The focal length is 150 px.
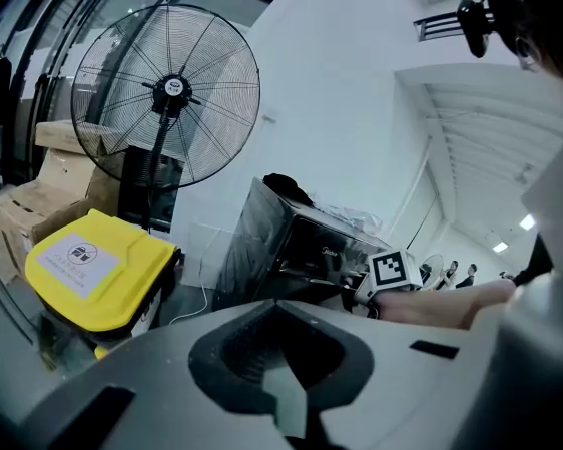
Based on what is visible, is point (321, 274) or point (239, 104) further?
point (239, 104)

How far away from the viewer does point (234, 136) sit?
65.3 centimetres

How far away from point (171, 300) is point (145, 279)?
25.72 inches

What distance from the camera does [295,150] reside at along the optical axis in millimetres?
995

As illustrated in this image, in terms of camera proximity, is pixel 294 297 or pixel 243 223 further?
pixel 243 223

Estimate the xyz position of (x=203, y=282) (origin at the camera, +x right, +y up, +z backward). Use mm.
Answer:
(-542, -403, -947)

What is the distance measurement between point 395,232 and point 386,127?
1773 mm

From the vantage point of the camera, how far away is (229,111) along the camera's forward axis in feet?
1.94

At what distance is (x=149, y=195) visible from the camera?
52.8cm

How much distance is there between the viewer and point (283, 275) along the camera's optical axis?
343 mm

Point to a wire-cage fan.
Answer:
(165, 91)

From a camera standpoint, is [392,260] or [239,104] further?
[239,104]

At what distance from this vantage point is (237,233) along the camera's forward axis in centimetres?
70.9

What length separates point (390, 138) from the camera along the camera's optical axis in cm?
125.5

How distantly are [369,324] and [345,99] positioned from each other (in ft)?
4.66

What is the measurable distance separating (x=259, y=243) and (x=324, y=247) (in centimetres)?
17.3

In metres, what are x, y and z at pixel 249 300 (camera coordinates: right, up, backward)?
(-0.083, -0.203, -0.376)

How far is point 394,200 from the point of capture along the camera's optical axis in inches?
66.97
